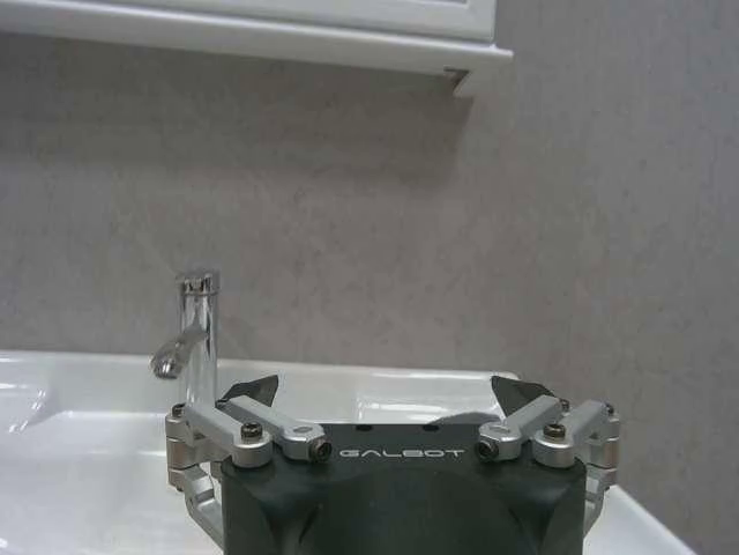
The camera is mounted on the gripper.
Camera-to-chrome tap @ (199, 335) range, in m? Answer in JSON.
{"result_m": 0.480}
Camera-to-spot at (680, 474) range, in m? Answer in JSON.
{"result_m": 0.649}
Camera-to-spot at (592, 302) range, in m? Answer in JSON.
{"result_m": 0.615}
